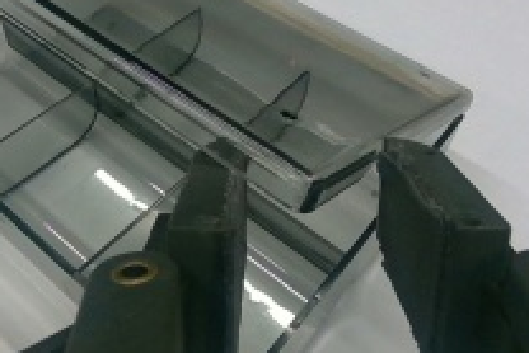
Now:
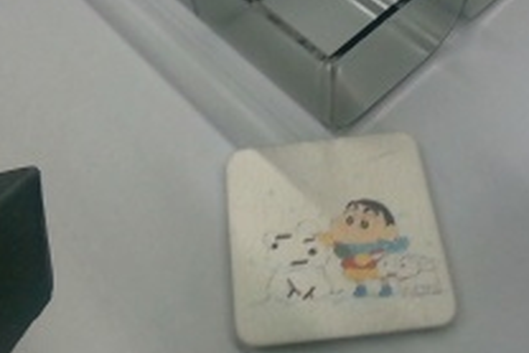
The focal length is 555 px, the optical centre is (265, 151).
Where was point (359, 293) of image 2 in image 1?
out of view
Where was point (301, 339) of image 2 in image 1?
out of view
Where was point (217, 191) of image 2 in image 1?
out of view
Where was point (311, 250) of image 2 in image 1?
out of view
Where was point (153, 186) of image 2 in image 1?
out of view
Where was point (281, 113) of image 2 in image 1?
out of view
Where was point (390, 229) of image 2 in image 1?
out of view
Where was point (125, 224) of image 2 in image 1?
out of view
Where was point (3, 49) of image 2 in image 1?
out of view
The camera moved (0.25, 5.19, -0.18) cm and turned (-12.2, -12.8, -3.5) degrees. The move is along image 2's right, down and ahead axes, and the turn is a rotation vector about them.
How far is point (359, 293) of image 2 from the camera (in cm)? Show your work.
Match in image 1: out of view, so can't triangulate
Depth ≈ 14.8 cm
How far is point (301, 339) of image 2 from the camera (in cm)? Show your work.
Match in image 1: out of view, so can't triangulate
Depth ≈ 14.2 cm
